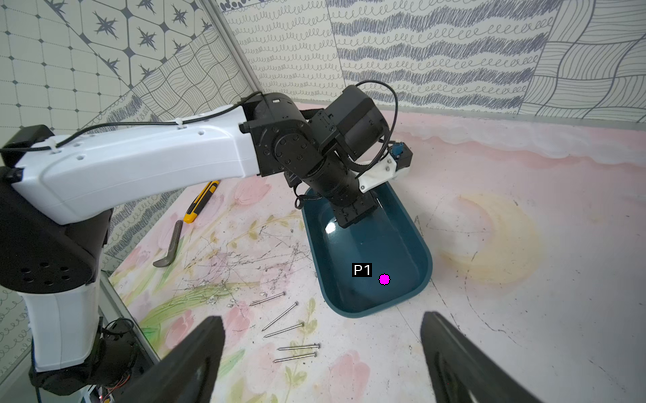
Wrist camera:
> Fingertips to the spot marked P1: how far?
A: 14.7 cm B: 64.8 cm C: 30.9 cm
C
